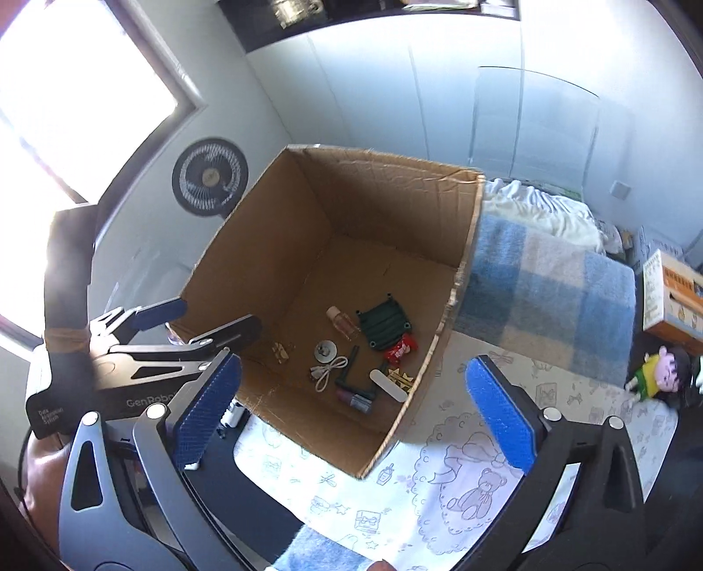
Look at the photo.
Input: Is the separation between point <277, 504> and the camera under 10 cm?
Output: No.
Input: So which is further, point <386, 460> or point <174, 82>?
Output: Point <174, 82>.
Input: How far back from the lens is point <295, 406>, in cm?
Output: 27.4 cm.
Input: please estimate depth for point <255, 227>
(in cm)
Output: 35.2 cm.
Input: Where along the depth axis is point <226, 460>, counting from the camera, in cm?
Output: 38.6 cm.
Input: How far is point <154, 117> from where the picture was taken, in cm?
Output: 83.7 cm.
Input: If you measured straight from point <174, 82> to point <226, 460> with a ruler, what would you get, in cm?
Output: 146.1 cm.
